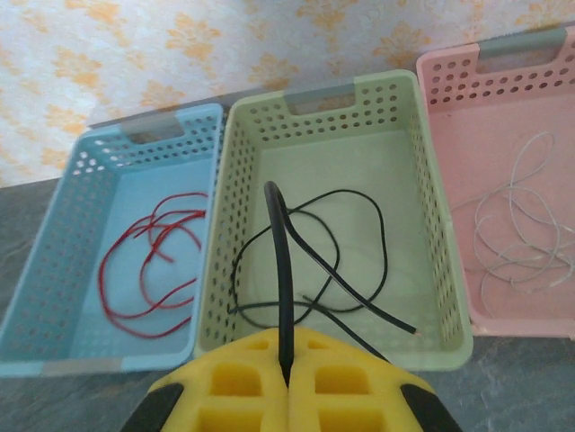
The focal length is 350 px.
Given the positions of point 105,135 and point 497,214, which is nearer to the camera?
point 497,214

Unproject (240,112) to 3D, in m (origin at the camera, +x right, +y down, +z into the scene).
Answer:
(-0.061, -0.121, 0.420)

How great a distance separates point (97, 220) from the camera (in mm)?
465

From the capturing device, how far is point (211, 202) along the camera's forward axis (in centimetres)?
34.8

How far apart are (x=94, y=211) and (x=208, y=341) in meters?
0.28

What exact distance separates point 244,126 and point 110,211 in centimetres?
22.8

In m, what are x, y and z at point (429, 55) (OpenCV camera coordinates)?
(0.150, -0.171, 0.378)

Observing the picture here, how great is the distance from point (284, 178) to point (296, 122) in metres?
0.07

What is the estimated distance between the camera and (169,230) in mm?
443

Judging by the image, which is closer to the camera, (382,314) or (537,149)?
(382,314)

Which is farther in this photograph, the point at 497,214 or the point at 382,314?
the point at 497,214

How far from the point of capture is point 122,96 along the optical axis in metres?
0.43

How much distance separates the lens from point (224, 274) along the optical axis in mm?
342

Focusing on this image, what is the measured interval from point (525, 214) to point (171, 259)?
0.39m

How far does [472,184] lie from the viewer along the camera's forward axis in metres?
0.38

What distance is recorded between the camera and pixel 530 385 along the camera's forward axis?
28.3 cm

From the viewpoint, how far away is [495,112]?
414mm

